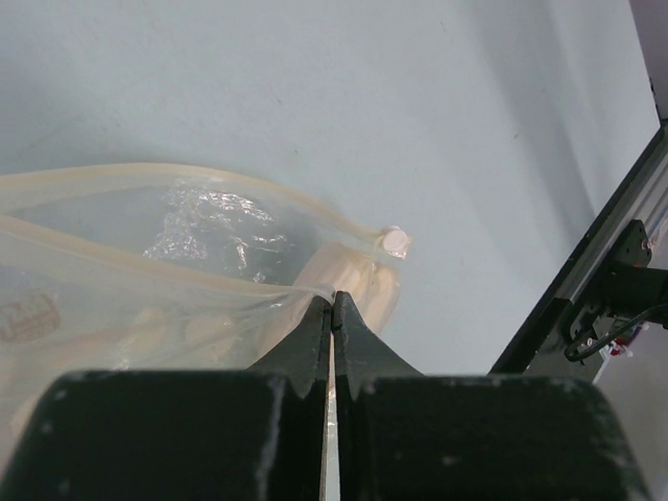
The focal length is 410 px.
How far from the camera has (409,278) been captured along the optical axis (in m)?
0.339

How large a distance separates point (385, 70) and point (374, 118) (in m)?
0.038

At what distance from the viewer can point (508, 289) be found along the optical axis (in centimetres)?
40.9

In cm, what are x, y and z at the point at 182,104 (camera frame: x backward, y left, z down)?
(-23.7, 9.1, -8.7)

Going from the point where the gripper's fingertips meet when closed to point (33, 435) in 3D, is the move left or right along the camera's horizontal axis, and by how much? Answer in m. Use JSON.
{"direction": "left", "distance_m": 0.022}

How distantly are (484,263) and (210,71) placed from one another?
285mm

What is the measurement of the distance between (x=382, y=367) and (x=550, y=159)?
424 mm

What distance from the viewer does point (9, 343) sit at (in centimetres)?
21.7

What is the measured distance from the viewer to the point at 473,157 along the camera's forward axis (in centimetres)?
36.5

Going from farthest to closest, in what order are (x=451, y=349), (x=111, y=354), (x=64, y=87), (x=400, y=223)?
(x=451, y=349) → (x=400, y=223) → (x=111, y=354) → (x=64, y=87)

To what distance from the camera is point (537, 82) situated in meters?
0.404

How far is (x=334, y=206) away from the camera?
295 millimetres

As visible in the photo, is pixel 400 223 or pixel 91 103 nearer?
pixel 91 103

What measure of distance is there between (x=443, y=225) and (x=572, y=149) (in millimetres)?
212

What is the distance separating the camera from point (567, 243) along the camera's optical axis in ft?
1.503

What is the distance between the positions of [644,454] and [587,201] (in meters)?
0.417

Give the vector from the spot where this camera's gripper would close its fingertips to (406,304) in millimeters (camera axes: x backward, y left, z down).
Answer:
(-190, -59, 24)

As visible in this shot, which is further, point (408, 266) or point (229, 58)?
point (408, 266)

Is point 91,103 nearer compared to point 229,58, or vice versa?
point 91,103

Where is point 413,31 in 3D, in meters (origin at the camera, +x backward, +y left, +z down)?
(-0.319, -0.060, -0.175)

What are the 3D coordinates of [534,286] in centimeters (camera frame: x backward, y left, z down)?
(-43.2, -21.0, 3.5)

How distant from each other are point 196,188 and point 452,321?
248mm

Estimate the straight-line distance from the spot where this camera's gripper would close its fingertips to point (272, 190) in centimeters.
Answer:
14.1

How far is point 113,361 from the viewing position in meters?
0.240

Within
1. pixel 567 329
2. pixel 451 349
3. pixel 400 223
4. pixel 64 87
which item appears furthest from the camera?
pixel 567 329

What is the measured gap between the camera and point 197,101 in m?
0.241

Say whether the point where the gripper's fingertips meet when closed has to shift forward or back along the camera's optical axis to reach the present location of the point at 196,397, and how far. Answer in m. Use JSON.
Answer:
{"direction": "back", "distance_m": 0.116}
